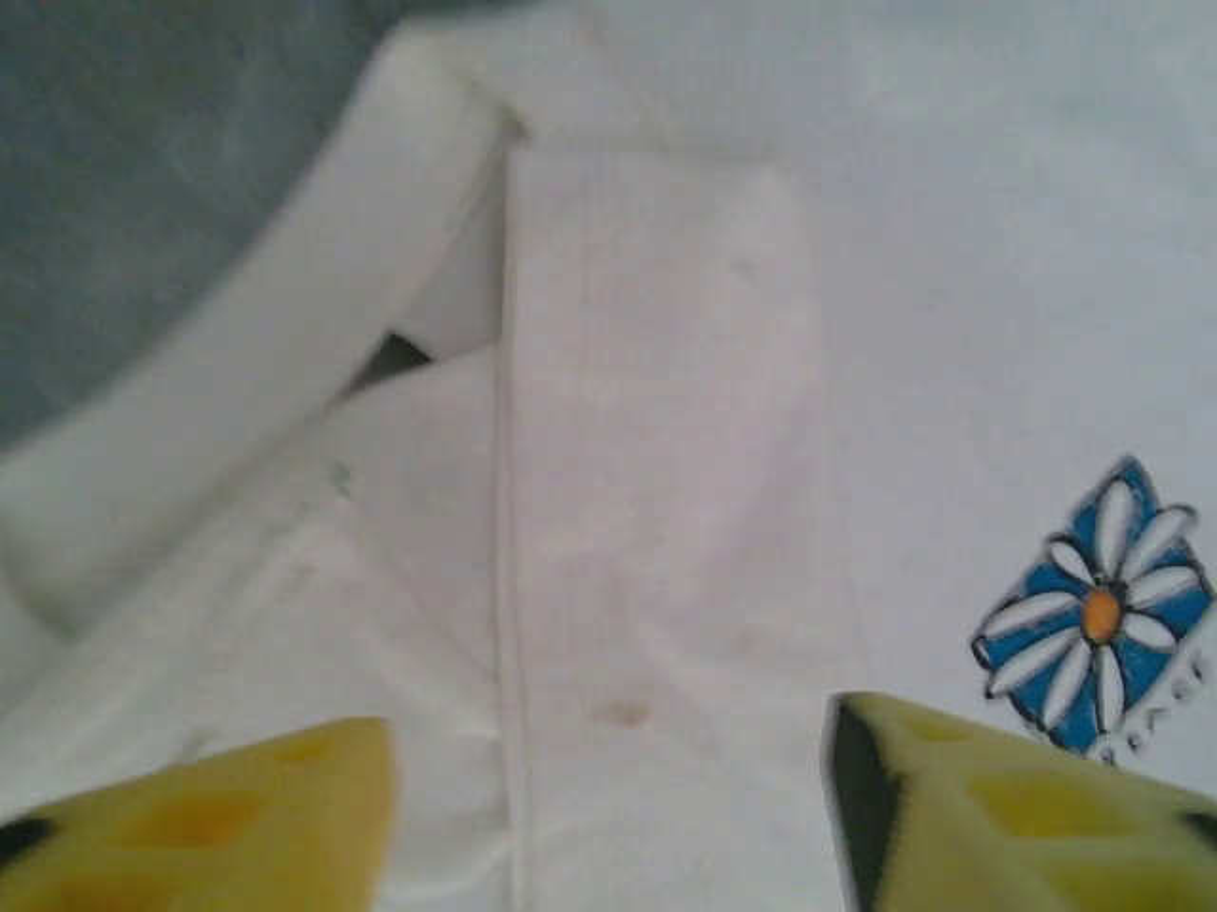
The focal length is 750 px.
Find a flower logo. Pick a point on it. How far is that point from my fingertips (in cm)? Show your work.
Where the fingertips would meet: at (608, 734), depth: about 9.4 cm
Flower logo: at (1103, 616), depth: about 23.0 cm
Ahead = object depth - fingertip depth = 23.0 - 9.4 = 13.6 cm
Right of the fingertips: about 15.5 cm
Down from the fingertips: about 1.5 cm
Straight-line distance = sqrt(ahead^2 + right^2 + down^2) = sqrt(13.6^2 + 15.5^2 + 1.5^2) = 20.7 cm
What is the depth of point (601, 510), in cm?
18.1
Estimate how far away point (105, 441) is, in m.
0.151
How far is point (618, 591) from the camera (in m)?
0.186
